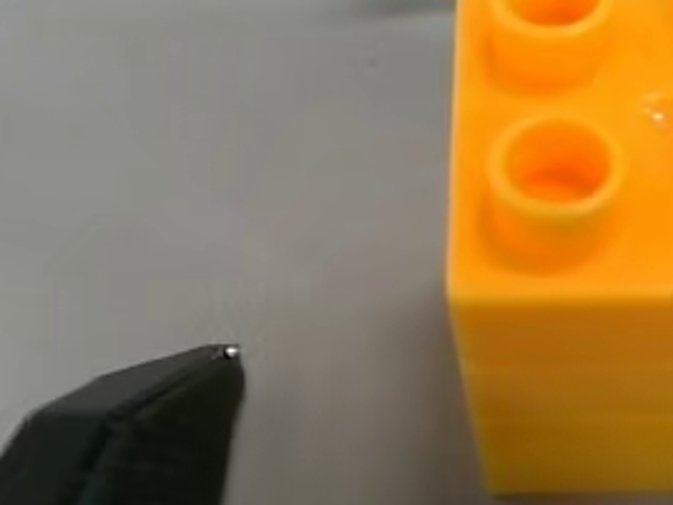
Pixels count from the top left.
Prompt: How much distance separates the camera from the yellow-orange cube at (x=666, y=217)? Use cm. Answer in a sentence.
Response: Seen from the camera, the yellow-orange cube at (x=666, y=217) lies at a depth of 6.5 cm.

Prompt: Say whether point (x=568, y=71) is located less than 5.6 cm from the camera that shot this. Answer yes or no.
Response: No.

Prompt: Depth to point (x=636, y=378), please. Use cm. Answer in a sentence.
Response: Point (x=636, y=378) is at a depth of 7.1 cm.

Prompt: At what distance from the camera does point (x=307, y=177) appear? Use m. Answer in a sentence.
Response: From where the picture was taken, point (x=307, y=177) is about 0.114 m away.

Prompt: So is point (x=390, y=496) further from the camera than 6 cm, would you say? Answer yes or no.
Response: Yes.

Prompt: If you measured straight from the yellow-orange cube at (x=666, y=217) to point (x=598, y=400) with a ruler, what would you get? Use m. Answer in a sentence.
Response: The straight-line distance between the yellow-orange cube at (x=666, y=217) and point (x=598, y=400) is 0.016 m.

